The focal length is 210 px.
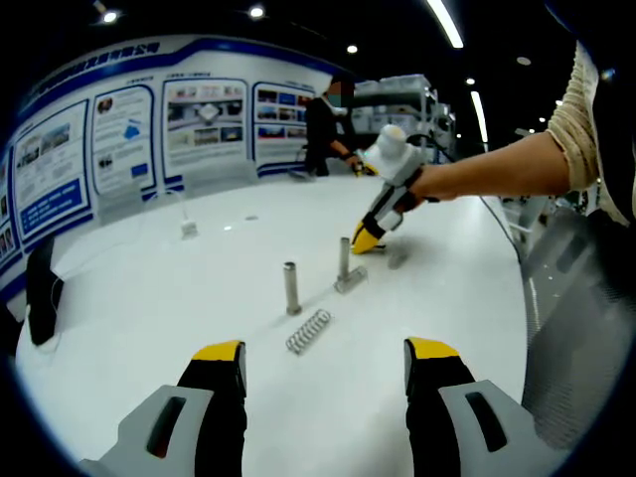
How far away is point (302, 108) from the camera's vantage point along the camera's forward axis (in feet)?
7.700

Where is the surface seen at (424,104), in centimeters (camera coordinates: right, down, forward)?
(115.7, -155.0, 177.0)

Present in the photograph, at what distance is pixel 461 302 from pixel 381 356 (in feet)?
0.453

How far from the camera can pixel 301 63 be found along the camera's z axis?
2.045 metres

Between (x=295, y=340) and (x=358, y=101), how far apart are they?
322.7 centimetres

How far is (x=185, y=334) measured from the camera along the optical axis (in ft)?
0.565

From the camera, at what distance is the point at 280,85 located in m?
2.009

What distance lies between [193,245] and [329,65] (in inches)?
132.25

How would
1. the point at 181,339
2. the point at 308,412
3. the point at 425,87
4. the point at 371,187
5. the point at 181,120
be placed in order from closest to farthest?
the point at 308,412 < the point at 181,339 < the point at 371,187 < the point at 181,120 < the point at 425,87

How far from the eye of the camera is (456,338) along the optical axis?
0.166 meters

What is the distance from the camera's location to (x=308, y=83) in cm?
225.6

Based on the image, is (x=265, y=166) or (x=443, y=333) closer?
(x=443, y=333)

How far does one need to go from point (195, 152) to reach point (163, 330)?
2080 mm

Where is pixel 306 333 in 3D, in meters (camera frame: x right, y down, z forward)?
(-0.014, 0.085, 0.187)

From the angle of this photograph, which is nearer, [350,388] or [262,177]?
[350,388]

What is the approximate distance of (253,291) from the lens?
0.249 meters

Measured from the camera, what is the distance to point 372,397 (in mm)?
124

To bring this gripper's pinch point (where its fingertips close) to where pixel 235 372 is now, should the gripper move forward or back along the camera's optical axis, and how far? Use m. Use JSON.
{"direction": "back", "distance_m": 0.043}

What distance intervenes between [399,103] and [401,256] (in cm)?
288.4

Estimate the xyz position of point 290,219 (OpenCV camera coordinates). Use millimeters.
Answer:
(-75, -60, 514)

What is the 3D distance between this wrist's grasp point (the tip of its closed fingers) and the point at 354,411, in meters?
0.065

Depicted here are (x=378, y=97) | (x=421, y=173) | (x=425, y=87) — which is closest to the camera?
(x=421, y=173)

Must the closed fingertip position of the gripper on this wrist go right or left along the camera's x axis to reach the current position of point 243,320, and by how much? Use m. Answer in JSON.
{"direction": "left", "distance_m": 0.085}

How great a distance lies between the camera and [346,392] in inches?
5.16

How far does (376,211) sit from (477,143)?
4964 mm

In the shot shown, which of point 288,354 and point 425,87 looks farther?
point 425,87

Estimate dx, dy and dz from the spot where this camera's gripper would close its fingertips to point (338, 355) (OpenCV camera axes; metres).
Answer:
(0.012, 0.039, 0.050)
